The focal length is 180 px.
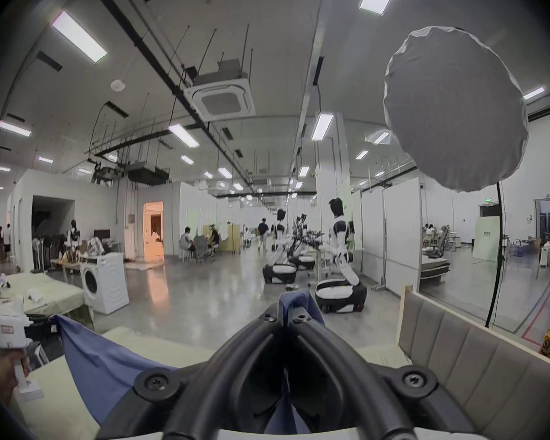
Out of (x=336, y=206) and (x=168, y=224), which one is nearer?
(x=336, y=206)

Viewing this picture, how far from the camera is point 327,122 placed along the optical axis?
3.68 metres

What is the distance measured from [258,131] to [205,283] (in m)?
6.17

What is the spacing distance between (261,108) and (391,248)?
19.399 feet

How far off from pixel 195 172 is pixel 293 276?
690.7cm

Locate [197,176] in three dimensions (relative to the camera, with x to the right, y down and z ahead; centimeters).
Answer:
(-366.5, -205.7, 812.2)

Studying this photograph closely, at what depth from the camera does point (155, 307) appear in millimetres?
2385

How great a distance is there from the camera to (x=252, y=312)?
2494 millimetres

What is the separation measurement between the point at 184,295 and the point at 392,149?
383.11 inches

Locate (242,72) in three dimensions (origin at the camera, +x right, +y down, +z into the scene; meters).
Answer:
(-0.523, -2.292, 2.280)

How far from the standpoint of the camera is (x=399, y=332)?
2.613 ft

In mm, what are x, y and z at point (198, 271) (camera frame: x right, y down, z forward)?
(-2264, 1482, 4999)

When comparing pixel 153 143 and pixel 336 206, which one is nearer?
pixel 336 206

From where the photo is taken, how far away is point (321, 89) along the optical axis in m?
4.65

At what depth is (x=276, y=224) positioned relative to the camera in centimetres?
390.6

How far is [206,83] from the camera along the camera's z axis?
2.24 metres

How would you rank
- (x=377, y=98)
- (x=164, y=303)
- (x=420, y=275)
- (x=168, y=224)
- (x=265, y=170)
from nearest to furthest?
1. (x=420, y=275)
2. (x=164, y=303)
3. (x=377, y=98)
4. (x=168, y=224)
5. (x=265, y=170)

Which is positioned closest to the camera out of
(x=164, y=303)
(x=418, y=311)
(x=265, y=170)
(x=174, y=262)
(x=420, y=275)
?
(x=418, y=311)

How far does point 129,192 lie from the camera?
20.555 feet

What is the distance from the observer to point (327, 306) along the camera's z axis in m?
2.24

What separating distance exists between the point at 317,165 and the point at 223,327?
5695 mm

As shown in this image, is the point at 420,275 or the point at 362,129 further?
the point at 362,129

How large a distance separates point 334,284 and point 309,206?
19.521ft
